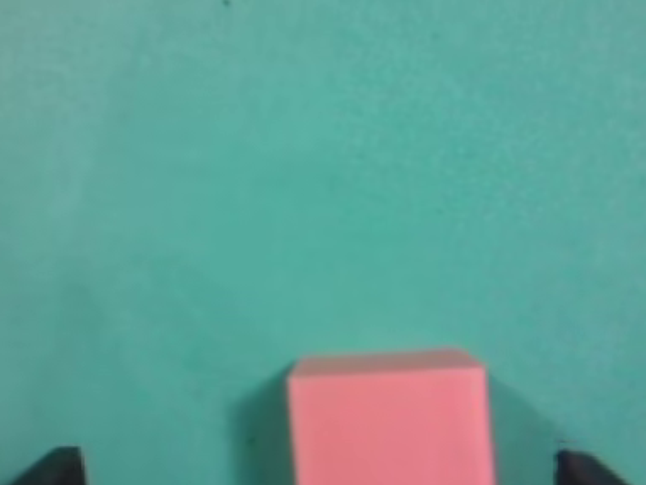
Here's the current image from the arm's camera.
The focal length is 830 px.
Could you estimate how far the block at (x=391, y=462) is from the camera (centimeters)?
13.7 cm

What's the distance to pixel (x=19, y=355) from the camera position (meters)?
0.176 m

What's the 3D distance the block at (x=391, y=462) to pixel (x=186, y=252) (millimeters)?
64 mm

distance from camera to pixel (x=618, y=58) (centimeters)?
16.8 cm

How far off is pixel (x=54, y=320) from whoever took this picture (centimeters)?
17.6 cm

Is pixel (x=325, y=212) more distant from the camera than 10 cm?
Yes

